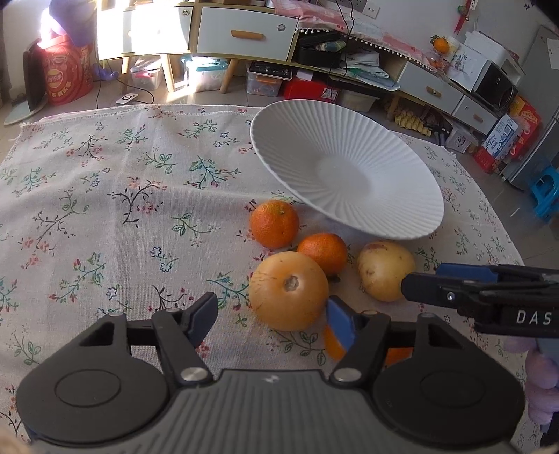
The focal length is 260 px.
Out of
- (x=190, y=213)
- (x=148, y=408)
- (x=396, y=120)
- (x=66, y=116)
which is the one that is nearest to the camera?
(x=148, y=408)

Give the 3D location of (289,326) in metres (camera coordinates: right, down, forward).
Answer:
(0.010, 0.051, 0.147)

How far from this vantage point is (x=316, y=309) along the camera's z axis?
148 mm

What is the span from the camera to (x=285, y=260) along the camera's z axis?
0.514 feet

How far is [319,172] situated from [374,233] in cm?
10.9

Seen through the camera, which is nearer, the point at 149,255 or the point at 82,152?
the point at 149,255

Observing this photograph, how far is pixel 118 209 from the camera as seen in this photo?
0.190 meters

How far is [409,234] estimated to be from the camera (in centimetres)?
18.5

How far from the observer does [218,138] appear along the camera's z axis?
0.275 metres

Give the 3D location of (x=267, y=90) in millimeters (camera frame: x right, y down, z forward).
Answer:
(-15, -648, 1007)

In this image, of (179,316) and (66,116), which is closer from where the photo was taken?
(179,316)

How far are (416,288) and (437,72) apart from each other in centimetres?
138.0

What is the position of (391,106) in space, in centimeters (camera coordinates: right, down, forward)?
(63.4, -70.0, 113.9)

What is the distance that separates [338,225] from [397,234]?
6.1cm

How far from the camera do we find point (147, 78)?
843 millimetres

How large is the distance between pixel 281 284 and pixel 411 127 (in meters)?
1.493

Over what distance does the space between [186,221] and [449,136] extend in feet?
5.472

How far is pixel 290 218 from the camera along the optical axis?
193 mm

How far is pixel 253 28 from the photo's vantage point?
2.386 feet

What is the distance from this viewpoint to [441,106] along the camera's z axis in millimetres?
1064

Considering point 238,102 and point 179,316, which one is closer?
point 179,316

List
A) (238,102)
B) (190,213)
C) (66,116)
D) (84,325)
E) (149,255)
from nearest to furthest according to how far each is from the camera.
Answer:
(84,325) < (149,255) < (190,213) < (66,116) < (238,102)

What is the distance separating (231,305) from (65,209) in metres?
0.170
